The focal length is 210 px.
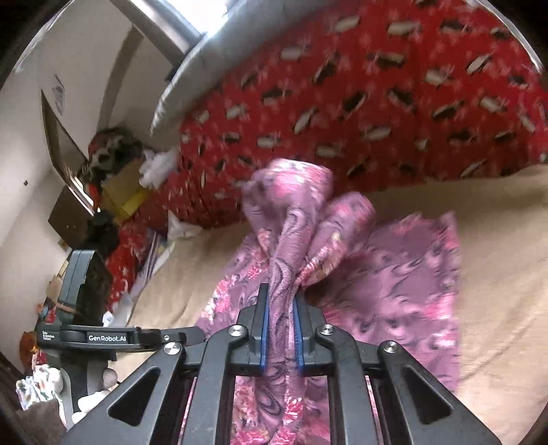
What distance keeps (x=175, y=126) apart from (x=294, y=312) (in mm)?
453

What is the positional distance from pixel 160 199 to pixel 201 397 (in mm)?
765

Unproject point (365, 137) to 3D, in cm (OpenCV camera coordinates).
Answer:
(12.5, -13.7, 25.8)

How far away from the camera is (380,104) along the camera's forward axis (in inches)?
8.29

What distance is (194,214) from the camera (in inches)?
23.86

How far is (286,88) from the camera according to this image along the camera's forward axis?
0.810 feet

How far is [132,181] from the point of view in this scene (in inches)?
31.60

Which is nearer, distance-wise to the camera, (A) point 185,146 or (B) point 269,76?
(B) point 269,76

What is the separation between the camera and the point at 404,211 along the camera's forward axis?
191mm

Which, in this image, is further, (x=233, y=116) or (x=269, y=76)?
(x=233, y=116)

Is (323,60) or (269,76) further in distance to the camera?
(269,76)

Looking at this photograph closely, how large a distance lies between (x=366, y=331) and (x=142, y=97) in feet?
3.298

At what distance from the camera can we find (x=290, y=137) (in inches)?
12.11

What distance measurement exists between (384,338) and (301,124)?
0.290 meters

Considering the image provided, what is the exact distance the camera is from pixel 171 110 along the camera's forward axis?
32.1 centimetres

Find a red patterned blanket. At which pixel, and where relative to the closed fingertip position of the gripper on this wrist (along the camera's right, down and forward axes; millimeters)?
(394,96), offset (147, -211, 64)

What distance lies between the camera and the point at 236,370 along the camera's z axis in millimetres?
64

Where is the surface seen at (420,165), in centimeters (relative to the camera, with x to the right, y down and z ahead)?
(21.2, -10.1, 24.6)
